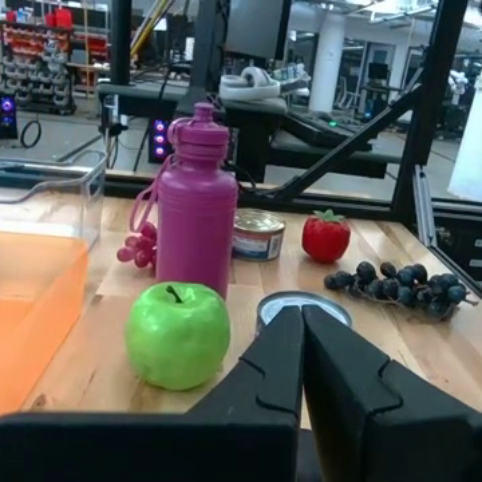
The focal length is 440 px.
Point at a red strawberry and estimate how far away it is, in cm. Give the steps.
Location: (326, 229)
Edges: (321, 261), (331, 210)
Size in the image = √((331 − 321)² + (261 − 210)²) = 52 px
Physical size ≈ 7.1 cm
Depth = focal length × physical size ÷ size in the image = 440 × 7.1 ÷ 52 = 60.1 cm
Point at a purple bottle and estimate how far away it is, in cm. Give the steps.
Location: (197, 188)
Edges: (158, 194), (235, 202)
Size in the image = √((235 − 158)² + (202 − 194)²) = 77 px
Physical size ≈ 7.0 cm
Depth = focal length × physical size ÷ size in the image = 440 × 7.0 ÷ 77 = 40.0 cm
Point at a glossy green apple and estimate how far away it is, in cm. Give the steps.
Location: (176, 328)
Edges: (177, 283), (177, 390)
Size in the image = 390 − 283 = 107 px
Physical size ≈ 7.9 cm
Depth = focal length × physical size ÷ size in the image = 440 × 7.9 ÷ 107 = 32.5 cm
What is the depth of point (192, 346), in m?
0.303
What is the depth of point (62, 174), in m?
0.751
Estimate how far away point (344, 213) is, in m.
0.795
